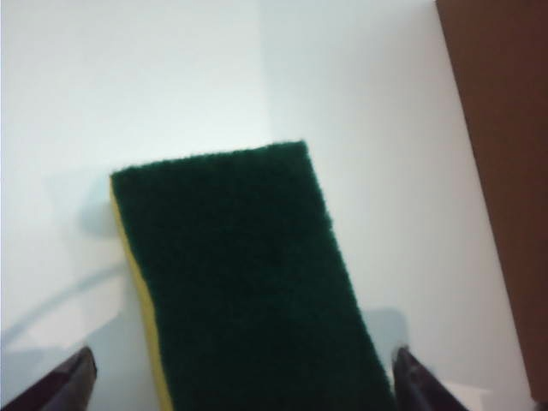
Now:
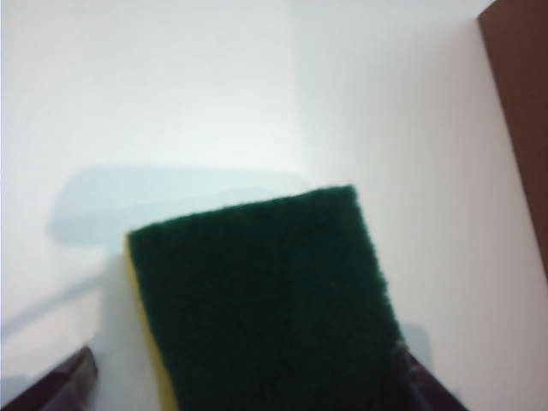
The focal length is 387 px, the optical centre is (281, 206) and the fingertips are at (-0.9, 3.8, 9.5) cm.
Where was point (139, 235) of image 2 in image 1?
[120, 176]
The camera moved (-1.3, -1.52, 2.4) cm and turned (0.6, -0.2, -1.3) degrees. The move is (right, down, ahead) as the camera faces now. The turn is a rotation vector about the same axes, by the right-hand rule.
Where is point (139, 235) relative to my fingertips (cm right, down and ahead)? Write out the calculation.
In image 1: (120, 176)
Lens distortion: small
Without the rotation = (120, 176) rotated by (-0.6, 0.2, 1.3) degrees = (122, 176)
Shift in y = 176 - 235 = -59 px
Pixels from centre = 176 - 206 = -30 px
Depth = (focal length * move down - pixels from centre * move ahead) / shift = (387 * (-1.52) - (-30) * 2.4) / (-59) = (-588.24 - (-72)) / (-59) = -516.24 / (-59) = 8.7 cm
Right of the camera = (x - centre x) * depth / focal length = (139 - 281) * 8.7 / 387 = -3.2 cm
Down from the camera = (y - centre y) * depth / focal length = (235 - 206) * 8.7 / 387 = 0.7 cm
From the fingertips = (right, down, depth) - fingertips = (-3.2, 0.7, 8.7) - (-0.9, 3.8, 9.5) = (-2.3, -3.1, -0.8) cm
Between the fingers? no
